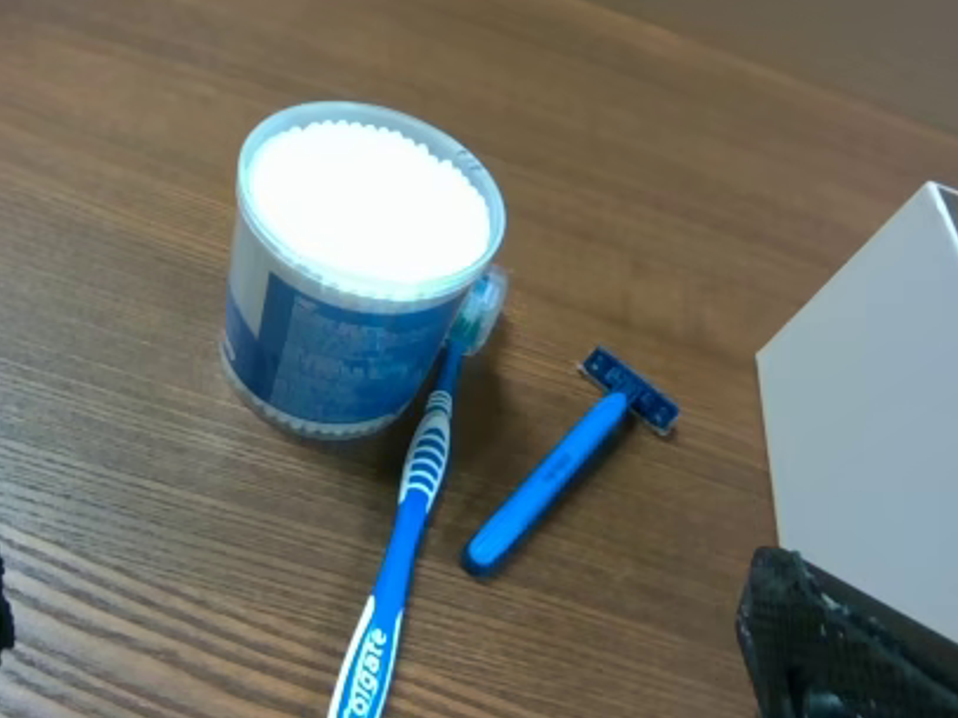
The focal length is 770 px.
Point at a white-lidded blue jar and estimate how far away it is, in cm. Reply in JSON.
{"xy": [337, 333], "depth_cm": 22.0}
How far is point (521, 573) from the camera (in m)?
0.248
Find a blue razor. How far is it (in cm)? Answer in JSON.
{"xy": [629, 399], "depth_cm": 29.8}
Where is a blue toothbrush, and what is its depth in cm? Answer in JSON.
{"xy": [368, 667], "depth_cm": 21.3}
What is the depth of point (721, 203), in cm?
42.2
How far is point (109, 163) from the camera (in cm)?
32.6
